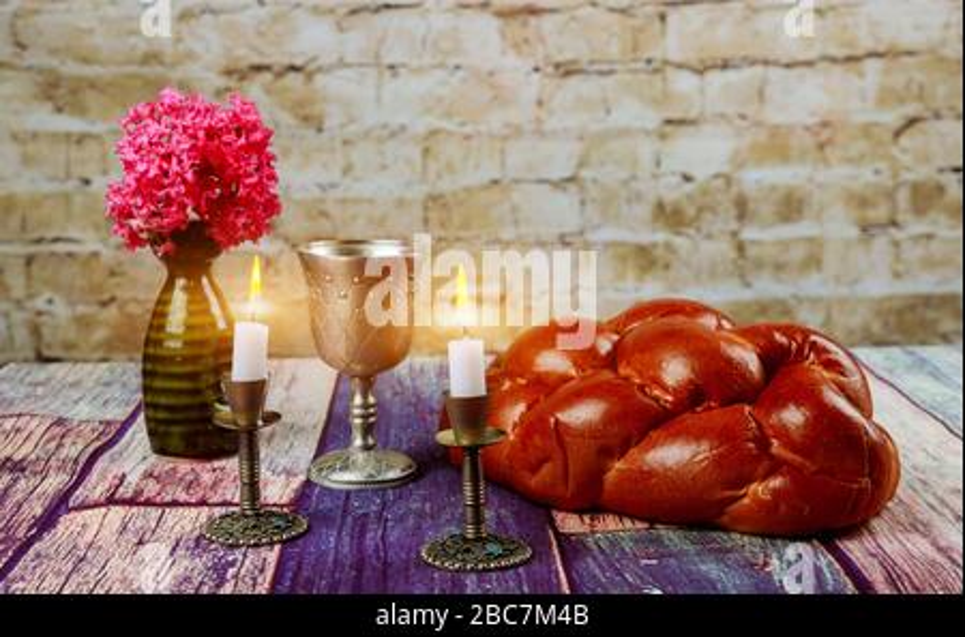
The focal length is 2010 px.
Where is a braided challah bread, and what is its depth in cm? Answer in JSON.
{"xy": [691, 425], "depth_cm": 113.2}
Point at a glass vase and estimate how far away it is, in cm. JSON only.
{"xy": [187, 354], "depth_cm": 127.0}
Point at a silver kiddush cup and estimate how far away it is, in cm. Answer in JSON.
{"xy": [361, 346], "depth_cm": 122.6}
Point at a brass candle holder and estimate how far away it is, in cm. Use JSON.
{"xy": [474, 498], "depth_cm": 110.1}
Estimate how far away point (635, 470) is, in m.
1.136
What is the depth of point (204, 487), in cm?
121.3
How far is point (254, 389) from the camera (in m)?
1.111
